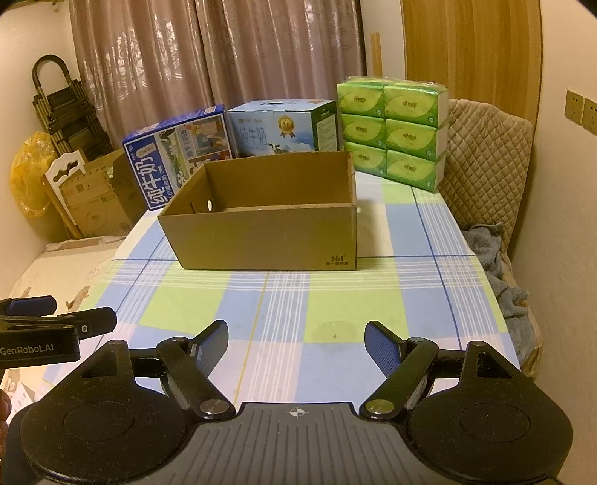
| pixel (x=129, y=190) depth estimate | 122.1cm |
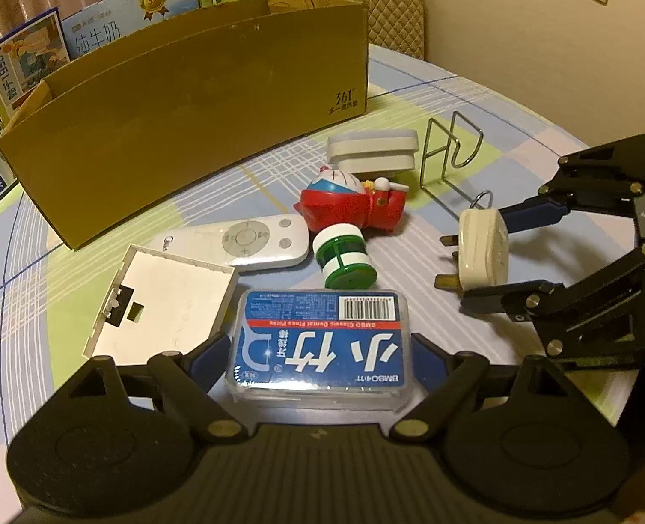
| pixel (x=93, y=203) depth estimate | 21.3cm |
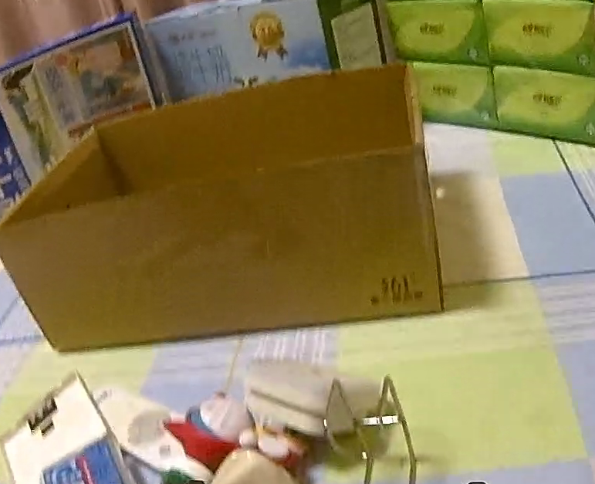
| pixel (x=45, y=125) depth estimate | 66.8cm |
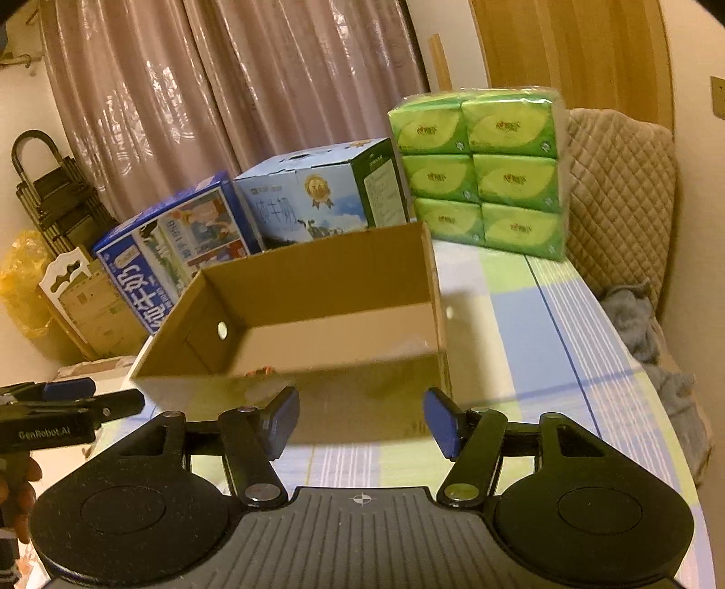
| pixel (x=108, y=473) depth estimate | 5.1cm |
